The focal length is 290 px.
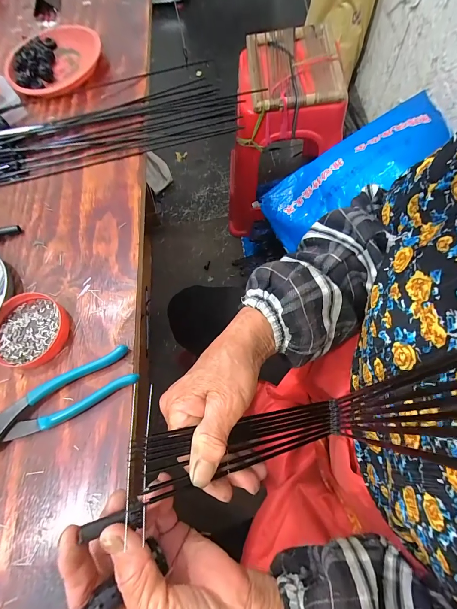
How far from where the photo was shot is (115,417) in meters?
0.273

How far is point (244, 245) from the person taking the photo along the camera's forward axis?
4.027 ft

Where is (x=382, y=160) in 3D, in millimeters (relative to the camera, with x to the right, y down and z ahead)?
(369, -343, 720)

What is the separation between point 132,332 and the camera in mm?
306

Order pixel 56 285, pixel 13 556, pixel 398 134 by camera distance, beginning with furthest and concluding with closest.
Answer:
pixel 398 134, pixel 56 285, pixel 13 556

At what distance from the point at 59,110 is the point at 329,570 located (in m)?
0.635

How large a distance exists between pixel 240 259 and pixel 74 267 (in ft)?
2.949

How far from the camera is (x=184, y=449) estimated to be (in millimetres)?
210

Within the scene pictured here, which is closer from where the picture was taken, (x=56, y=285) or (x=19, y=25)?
(x=56, y=285)

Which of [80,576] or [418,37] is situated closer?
[80,576]

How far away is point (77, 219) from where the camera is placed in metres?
0.364

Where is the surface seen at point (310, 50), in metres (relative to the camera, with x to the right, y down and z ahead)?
(0.232, -0.720, 0.860)

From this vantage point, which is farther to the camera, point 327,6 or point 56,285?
point 327,6

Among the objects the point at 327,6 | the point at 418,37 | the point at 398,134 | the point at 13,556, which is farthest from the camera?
the point at 327,6

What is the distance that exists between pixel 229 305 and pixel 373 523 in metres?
0.396

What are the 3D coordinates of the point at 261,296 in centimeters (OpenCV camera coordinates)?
(3.0, -0.7, 26.7)

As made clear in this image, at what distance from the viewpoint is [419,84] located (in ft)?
3.362

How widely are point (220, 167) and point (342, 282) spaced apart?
128.9cm

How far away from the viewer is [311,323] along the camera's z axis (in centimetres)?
25.7

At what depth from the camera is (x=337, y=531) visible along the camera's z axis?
37.5cm

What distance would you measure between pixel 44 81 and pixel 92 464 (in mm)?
559

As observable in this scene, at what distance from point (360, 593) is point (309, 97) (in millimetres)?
925

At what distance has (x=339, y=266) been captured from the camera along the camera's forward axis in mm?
275
